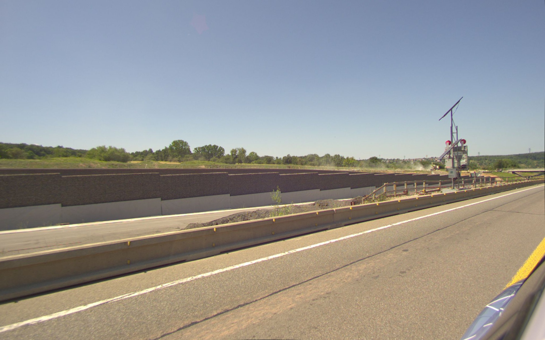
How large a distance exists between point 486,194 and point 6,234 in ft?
113

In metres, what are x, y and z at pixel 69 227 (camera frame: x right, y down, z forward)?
(-17.43, 5.12, 24.62)

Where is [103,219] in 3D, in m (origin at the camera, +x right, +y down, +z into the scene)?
(-18.30, 5.65, 31.13)

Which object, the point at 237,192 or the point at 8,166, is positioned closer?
the point at 237,192

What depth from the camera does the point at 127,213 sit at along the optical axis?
32.7 m

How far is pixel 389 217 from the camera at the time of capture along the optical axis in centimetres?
914

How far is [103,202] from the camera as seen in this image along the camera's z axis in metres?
31.5

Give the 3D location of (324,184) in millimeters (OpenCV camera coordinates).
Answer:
(10775, 3391, 55030)

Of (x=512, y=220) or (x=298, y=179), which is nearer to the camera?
(x=512, y=220)

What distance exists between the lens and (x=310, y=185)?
52.6 meters

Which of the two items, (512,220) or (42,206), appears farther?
(42,206)

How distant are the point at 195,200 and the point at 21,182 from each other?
705 inches

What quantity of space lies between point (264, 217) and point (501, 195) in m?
13.9

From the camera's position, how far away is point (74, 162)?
245ft

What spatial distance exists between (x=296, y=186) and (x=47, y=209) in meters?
35.0

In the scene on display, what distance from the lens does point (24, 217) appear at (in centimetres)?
2702

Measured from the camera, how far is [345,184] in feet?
195

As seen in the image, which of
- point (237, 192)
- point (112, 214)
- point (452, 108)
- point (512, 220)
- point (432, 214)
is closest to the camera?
point (512, 220)

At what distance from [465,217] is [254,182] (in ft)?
121

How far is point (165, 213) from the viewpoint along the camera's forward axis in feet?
116

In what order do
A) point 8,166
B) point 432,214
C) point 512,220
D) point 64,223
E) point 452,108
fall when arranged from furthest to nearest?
point 8,166, point 64,223, point 452,108, point 432,214, point 512,220

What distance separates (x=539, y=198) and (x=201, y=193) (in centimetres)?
3375

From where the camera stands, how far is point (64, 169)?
64195 mm
